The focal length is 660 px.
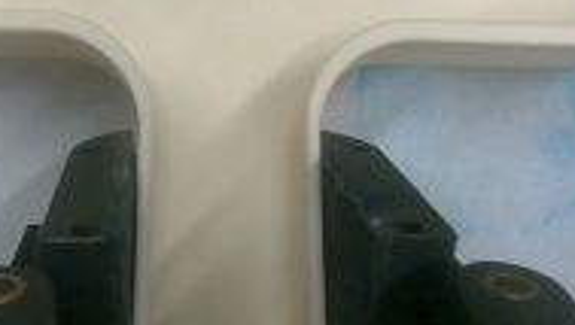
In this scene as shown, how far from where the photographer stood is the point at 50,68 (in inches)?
4.06

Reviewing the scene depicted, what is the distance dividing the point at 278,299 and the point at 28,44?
0.172 feet

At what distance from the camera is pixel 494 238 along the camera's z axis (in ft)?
0.384

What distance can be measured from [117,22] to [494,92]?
0.065m

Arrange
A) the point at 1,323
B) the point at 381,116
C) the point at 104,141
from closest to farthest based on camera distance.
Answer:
the point at 1,323 → the point at 104,141 → the point at 381,116

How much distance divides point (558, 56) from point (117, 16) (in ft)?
0.217

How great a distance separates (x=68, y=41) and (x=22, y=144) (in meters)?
0.026

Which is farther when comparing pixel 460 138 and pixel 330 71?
pixel 460 138

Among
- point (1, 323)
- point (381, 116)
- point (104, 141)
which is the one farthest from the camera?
point (381, 116)

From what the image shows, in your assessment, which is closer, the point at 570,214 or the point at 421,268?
the point at 421,268

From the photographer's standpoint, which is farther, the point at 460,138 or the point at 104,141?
the point at 460,138

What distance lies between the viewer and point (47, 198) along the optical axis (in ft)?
0.346

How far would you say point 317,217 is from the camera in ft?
0.314

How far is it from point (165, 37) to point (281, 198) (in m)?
0.031

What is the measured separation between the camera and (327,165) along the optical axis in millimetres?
93

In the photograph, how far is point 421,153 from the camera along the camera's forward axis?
11.8 centimetres

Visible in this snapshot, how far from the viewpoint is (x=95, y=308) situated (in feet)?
0.227

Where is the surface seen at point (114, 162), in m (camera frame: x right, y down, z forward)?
(-0.023, 0.000, 0.087)

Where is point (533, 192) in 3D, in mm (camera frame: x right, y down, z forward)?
(41, 6, 120)

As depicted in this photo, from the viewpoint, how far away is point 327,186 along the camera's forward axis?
0.092 m

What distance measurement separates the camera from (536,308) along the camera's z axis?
0.231ft

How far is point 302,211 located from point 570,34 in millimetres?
43

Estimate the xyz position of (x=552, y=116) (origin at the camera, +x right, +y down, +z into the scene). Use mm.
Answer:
(45, -7, 123)
